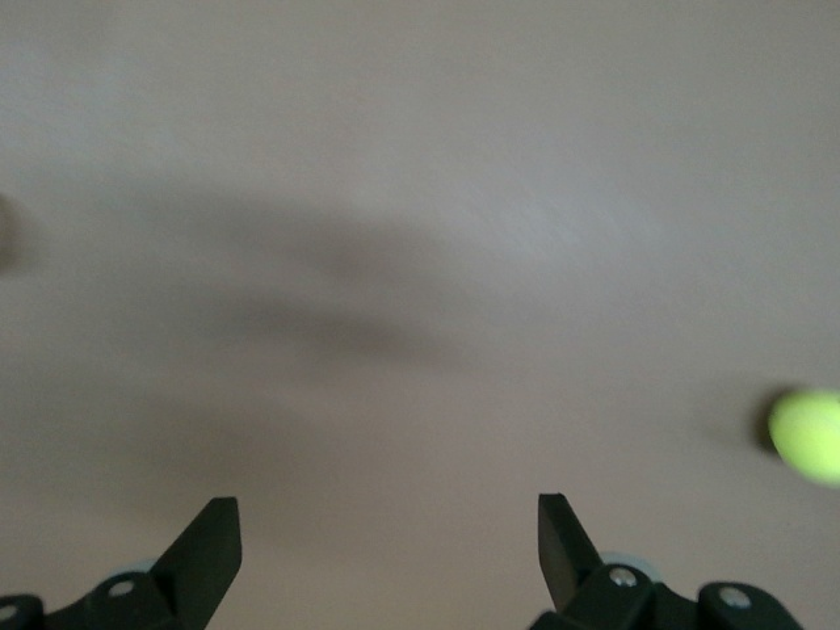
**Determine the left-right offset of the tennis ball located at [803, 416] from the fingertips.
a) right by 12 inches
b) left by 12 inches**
a)

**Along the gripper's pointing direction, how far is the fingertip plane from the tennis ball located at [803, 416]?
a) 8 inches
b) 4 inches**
a)

